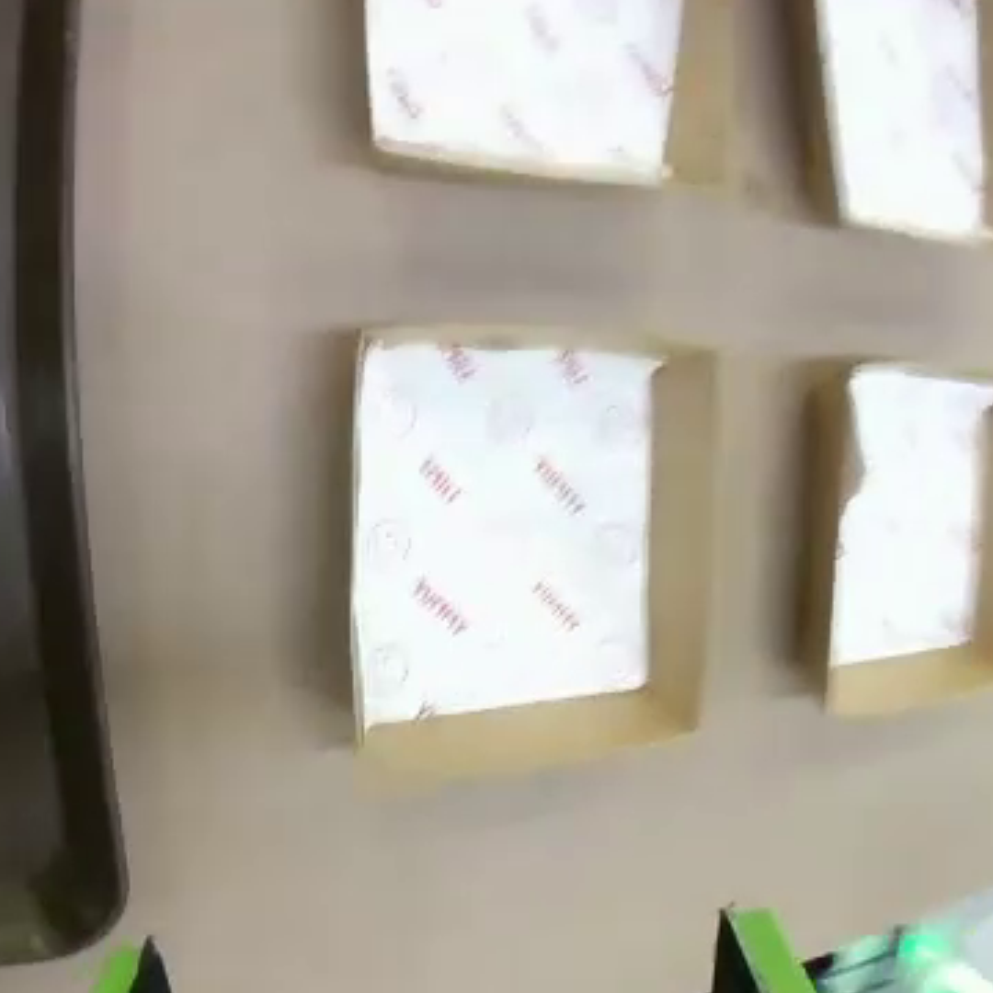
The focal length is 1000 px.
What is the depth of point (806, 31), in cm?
32.8
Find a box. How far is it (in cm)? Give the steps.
Location: (536, 522)
Edge pixels: (528, 768), (539, 332)
Apparent size = √((539 - 528)² + (768 - 332)²) = 436 px
Real size ≈ 15.2 cm
Depth = focal length · real size / apparent size = 1000 · 15.2 / 436 = 34.9 cm
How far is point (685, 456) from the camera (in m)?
0.345
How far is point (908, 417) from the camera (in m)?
0.392
